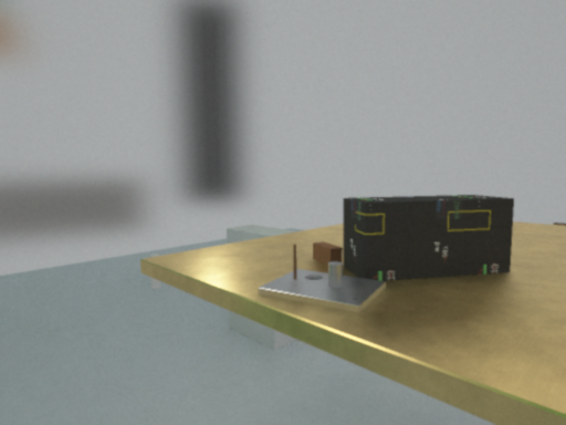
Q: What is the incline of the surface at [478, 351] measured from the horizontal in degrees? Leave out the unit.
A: 0
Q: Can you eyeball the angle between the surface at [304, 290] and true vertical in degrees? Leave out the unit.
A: 89
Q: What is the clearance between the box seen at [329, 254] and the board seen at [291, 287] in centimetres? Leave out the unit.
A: 7.3
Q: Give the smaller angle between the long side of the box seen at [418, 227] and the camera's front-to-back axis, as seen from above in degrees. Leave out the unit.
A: 80
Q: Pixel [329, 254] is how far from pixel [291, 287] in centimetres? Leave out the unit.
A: 16.7
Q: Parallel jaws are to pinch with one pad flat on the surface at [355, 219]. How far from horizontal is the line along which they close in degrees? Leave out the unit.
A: 0
